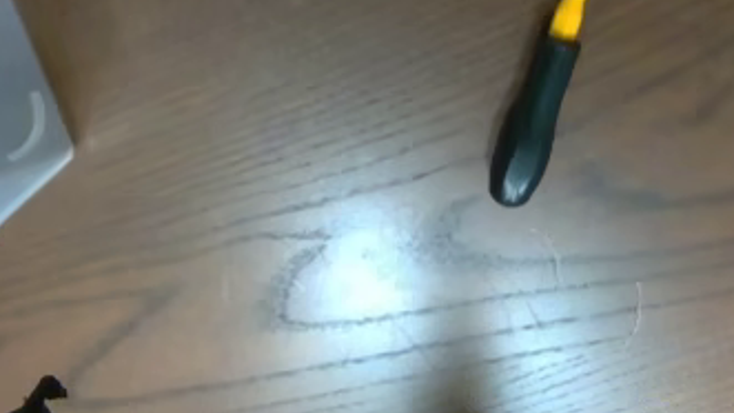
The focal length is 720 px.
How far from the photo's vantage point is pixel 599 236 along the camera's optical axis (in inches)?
13.01

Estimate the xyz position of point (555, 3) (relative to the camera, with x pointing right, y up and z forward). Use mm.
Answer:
(78, 84, 292)

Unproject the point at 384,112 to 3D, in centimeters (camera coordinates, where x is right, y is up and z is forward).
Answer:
(0.8, 4.2, 32.1)

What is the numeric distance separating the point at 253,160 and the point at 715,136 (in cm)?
20.7

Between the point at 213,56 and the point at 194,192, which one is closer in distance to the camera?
the point at 213,56

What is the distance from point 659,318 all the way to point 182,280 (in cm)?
23.8

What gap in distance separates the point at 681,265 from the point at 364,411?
181 millimetres

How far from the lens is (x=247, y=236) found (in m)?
0.36

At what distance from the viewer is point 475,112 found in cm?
31.5

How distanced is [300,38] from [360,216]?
0.09 meters

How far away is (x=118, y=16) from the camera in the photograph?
0.32 metres

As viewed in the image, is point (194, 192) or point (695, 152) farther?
point (194, 192)

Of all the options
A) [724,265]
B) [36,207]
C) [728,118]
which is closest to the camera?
[728,118]

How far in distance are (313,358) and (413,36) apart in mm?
176

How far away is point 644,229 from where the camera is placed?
0.33m

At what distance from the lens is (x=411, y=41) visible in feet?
1.01

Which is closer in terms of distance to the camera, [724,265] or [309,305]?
[724,265]

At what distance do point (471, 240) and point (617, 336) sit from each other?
3.51 inches

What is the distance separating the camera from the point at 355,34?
1.014 feet

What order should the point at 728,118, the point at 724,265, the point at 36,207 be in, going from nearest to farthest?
the point at 728,118, the point at 724,265, the point at 36,207

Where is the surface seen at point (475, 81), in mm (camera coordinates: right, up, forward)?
(47, 54, 310)

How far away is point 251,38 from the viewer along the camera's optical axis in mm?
316

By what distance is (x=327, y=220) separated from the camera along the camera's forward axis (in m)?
0.35
